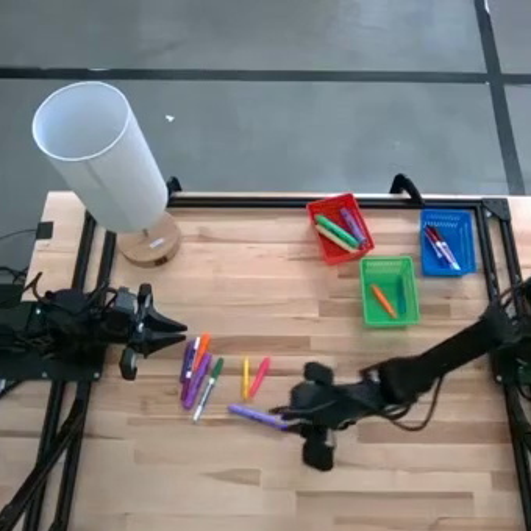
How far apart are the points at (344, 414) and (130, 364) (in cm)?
35.3
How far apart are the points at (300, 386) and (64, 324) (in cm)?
39.0
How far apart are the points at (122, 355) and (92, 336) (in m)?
0.080
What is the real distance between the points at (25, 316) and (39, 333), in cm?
4.2
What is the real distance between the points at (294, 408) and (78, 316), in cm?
37.6
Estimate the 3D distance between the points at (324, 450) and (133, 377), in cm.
34.0
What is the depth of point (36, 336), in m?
0.833
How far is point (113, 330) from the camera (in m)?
0.846
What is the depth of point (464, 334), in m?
0.702
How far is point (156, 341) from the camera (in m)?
0.878
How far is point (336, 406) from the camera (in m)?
0.741
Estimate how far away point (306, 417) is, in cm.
79.2
